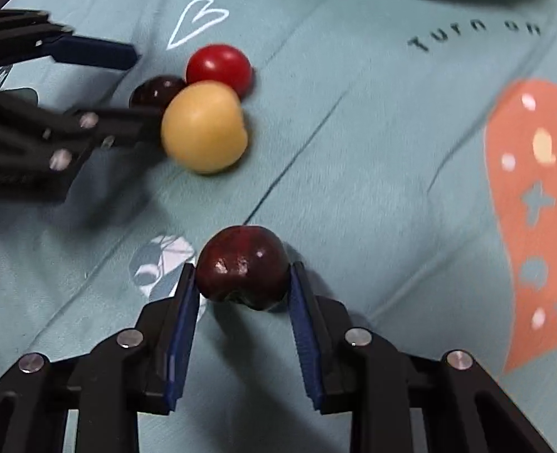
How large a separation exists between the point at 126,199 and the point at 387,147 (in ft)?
0.412

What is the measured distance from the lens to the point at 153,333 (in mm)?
78

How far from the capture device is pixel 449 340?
4.51 inches

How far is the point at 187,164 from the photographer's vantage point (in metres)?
0.140

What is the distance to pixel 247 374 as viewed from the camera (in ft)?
0.409

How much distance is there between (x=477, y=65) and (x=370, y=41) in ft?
0.198

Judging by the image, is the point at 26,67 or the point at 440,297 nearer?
the point at 440,297

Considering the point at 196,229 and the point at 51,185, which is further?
the point at 196,229

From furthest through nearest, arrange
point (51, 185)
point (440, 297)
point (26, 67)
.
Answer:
point (26, 67) > point (440, 297) > point (51, 185)

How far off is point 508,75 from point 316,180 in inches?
4.80

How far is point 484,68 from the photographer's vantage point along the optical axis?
142 millimetres

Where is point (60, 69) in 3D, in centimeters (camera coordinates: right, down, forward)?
(-16.8, -11.8, 20.5)

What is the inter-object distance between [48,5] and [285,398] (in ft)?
1.378

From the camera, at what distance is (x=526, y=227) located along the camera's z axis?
0.388ft

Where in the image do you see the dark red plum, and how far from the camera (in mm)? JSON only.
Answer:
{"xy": [242, 269], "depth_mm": 107}

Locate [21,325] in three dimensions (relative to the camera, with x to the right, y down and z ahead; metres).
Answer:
(-0.138, 0.060, 0.144)

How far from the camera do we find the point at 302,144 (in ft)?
0.486

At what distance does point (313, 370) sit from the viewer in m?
0.072
